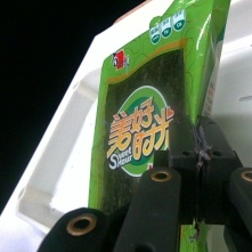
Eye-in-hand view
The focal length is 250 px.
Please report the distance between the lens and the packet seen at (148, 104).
I'd say 14.6 centimetres.

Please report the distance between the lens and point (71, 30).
I'd say 124.1 centimetres.

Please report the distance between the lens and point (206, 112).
I'd say 10.8 centimetres.

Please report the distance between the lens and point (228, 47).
I'd say 21.1 centimetres.

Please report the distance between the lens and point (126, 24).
I'd say 46.6 centimetres.

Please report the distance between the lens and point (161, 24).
I'd say 14.5 centimetres.

